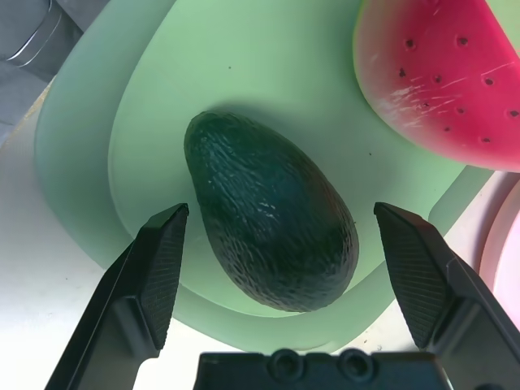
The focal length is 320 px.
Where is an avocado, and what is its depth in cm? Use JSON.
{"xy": [272, 214], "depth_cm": 11.0}
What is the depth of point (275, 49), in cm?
14.0
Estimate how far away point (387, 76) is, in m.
0.138
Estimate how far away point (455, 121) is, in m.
0.140
